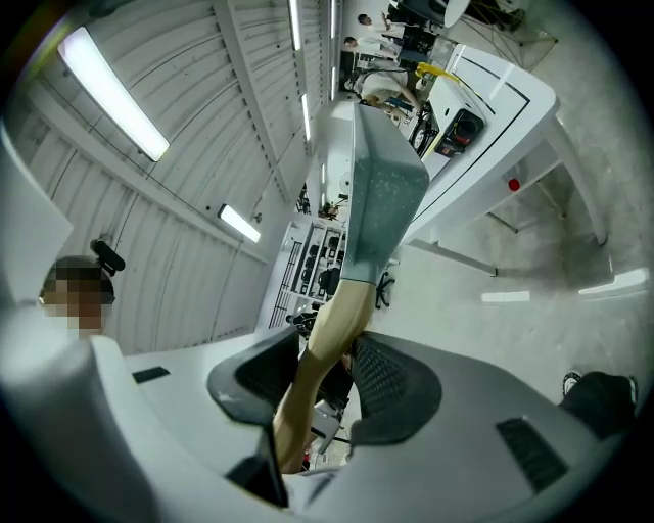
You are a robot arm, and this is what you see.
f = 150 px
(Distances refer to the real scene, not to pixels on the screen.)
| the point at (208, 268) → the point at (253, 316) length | 252 centimeters |
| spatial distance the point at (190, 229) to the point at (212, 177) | 77 centimeters |
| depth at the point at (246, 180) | 243 centimeters |
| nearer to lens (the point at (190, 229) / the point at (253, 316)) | the point at (190, 229) |
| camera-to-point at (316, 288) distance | 369 centimeters |
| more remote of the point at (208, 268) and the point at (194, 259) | the point at (208, 268) |
